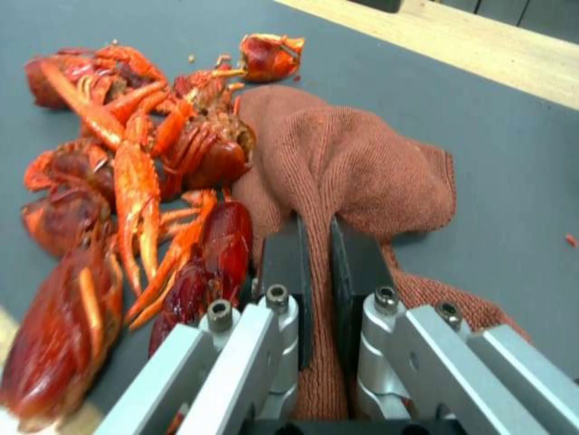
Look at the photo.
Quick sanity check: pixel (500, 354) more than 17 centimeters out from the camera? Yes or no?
no

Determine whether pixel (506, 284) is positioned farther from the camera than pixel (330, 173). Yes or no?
yes

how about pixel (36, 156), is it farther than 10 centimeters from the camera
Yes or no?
yes

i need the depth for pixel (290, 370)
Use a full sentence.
The depth of pixel (290, 370) is 9.0 centimeters.

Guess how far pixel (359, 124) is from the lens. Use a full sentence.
Measured from the camera, pixel (359, 124) is 15.7 centimeters away.

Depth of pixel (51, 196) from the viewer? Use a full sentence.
The image puts pixel (51, 196) at a depth of 14.6 centimeters.

